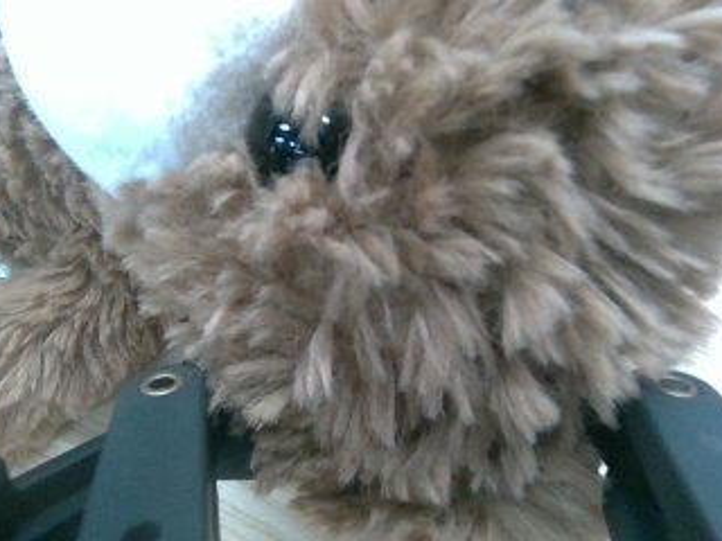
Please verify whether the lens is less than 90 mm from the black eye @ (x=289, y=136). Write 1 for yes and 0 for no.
1
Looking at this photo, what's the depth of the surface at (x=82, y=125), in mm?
Roughly 74 mm from the viewpoint.
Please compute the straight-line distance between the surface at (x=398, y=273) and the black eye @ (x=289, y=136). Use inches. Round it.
It's about 1 in.
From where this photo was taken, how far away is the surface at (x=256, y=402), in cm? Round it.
Roughly 7 cm.
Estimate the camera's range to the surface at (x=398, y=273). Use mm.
Its depth is about 61 mm.
